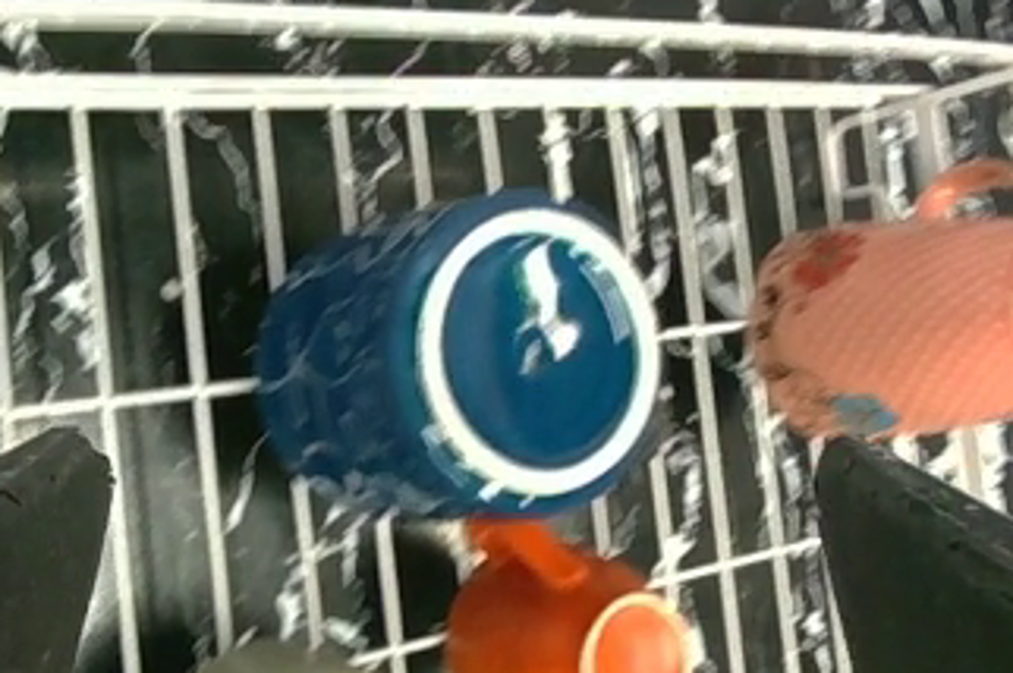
**Roughly how long would you say the blue mug is?**
11.8 centimetres

**The blue mug less wide than 10 centimetres? Yes or no?**
yes

**What's the depth of the blue mug in this frame?**
29.3 centimetres

